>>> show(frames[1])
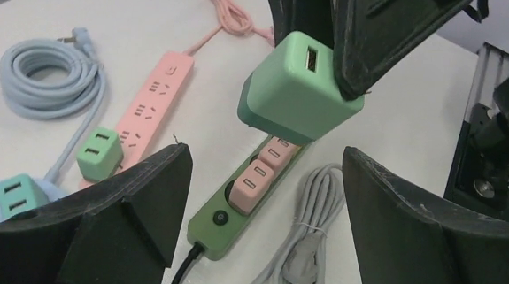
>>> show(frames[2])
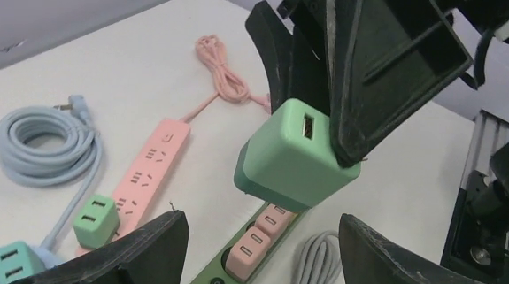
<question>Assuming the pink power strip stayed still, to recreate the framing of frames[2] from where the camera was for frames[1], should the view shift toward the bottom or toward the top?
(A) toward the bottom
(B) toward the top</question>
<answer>(B)</answer>
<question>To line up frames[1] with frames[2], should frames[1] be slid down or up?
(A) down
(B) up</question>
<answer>(A)</answer>
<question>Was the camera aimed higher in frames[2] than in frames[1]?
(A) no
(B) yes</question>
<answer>(B)</answer>
